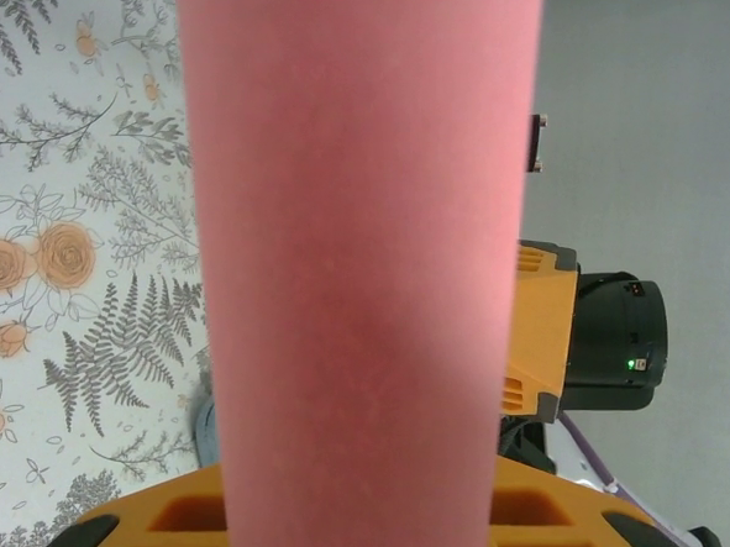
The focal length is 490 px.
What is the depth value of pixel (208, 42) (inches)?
Pixel (208, 42) appears at a camera distance of 1.7 in.
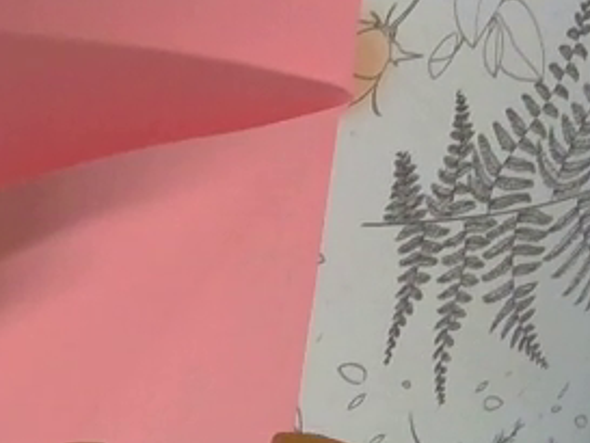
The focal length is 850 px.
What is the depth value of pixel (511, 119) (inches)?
Pixel (511, 119) appears at a camera distance of 7.8 in.
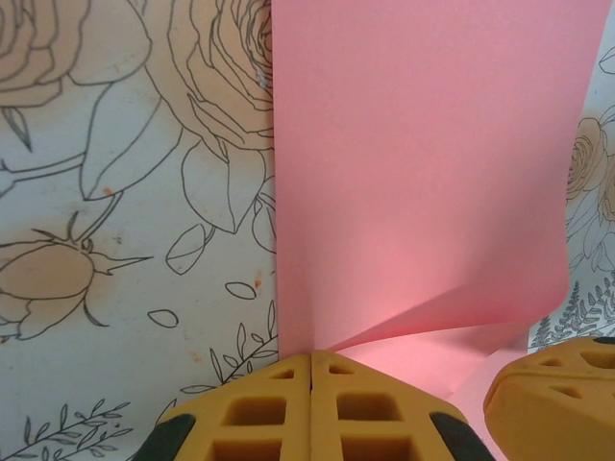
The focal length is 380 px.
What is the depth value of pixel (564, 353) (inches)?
Pixel (564, 353) appears at a camera distance of 4.0 in.
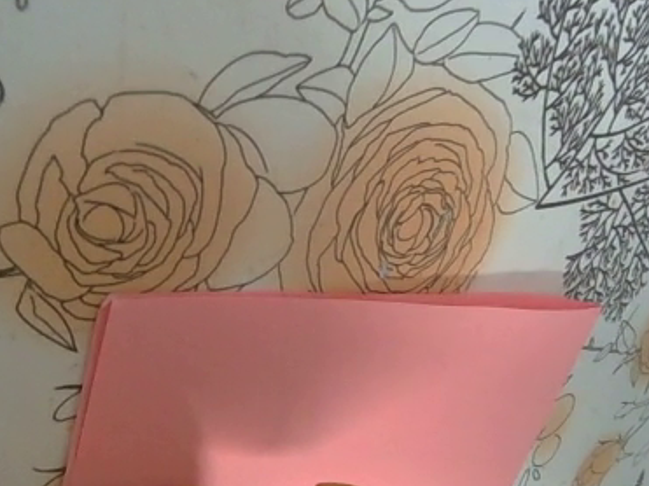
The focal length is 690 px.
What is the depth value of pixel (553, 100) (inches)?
Pixel (553, 100) appears at a camera distance of 4.2 in.
